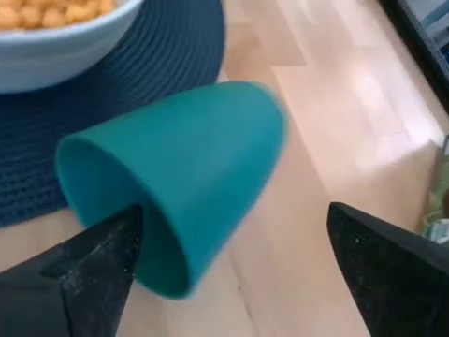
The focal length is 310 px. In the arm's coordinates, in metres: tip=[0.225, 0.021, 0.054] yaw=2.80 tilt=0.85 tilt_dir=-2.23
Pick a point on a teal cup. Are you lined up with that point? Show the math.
Teal cup: pixel (179, 178)
Spot straight below the gripper: (222, 226)
Gap right in the picture ≈ -0.021 m
Gap up in the picture ≈ 0.013 m
Picture right, in the arm's axes = (cos(yaw), sin(yaw)) = (cos(2.80), sin(2.80)) = (-0.942, 0.335)
Picture up, in the arm's axes = (-sin(yaw), cos(yaw)) = (-0.335, -0.942)
Move = gap right · picture right + gap up · picture up = -0.021 · (-0.942, 0.335) + 0.013 · (-0.335, -0.942) = (0.015, -0.019) m
Goal = tip + move = (0.225, 0.021) + (0.015, -0.019) = (0.240, 0.002) m
Distance to move = √(0.015² + (-0.019)²) = 0.024 m
Lined up (within 0.02 m)? 0.024 ≥ 0.02, so no
